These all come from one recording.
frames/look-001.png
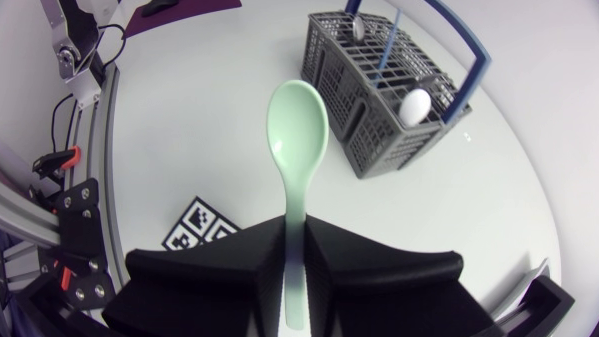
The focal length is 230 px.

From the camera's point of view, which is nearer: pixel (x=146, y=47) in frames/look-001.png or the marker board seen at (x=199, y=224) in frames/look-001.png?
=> That's the marker board seen at (x=199, y=224) in frames/look-001.png.
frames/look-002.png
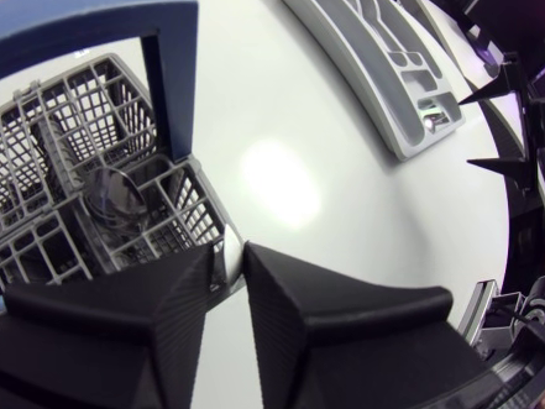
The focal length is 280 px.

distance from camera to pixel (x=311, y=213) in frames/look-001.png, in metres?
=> 0.269 metres from the camera.
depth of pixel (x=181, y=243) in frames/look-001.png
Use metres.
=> 0.177 metres or so.
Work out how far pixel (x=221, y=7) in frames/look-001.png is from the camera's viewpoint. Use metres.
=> Maybe 0.474 metres.
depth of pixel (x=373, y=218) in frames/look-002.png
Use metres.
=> Depth: 0.317 metres.
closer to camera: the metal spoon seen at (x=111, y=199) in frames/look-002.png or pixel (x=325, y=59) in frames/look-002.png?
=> The nearer one is the metal spoon seen at (x=111, y=199) in frames/look-002.png.
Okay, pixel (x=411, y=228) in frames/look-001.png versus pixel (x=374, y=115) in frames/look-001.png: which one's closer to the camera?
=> Should be pixel (x=374, y=115) in frames/look-001.png.
